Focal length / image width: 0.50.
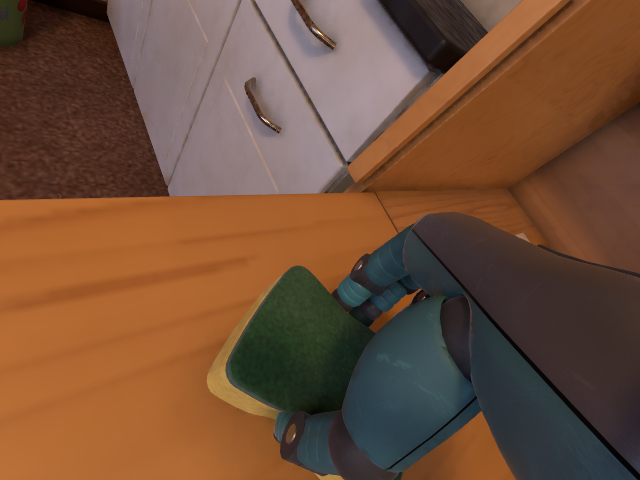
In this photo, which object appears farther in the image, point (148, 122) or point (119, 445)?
point (148, 122)

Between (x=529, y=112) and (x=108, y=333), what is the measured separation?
1.557ft

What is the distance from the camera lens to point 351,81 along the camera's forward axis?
16.97 inches

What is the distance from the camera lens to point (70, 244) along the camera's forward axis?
0.18 meters

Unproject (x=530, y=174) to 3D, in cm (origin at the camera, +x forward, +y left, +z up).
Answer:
(70.5, -45.4, 14.1)

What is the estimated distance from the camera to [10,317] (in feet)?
0.50

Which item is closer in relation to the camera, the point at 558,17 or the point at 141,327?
the point at 141,327

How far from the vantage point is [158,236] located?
212 millimetres

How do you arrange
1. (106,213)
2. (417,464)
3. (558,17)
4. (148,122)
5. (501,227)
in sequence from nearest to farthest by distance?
1. (106,213)
2. (417,464)
3. (558,17)
4. (501,227)
5. (148,122)

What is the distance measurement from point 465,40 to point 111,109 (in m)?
1.14

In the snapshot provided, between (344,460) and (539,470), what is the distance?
5.2 centimetres

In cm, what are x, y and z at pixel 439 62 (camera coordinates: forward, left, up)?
(34.2, -12.5, 18.5)

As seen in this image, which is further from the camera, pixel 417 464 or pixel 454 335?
pixel 417 464

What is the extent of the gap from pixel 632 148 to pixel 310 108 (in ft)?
1.92

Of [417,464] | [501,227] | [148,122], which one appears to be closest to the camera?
[417,464]

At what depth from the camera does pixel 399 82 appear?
381mm

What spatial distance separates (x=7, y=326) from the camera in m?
0.15

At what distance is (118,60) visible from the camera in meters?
1.23

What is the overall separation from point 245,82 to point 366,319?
0.52 metres

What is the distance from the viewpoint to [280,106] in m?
0.54

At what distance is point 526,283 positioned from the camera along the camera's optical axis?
0.214 ft

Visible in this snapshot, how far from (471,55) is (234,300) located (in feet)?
0.94

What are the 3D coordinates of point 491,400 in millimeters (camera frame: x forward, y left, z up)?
(62, -32, -30)
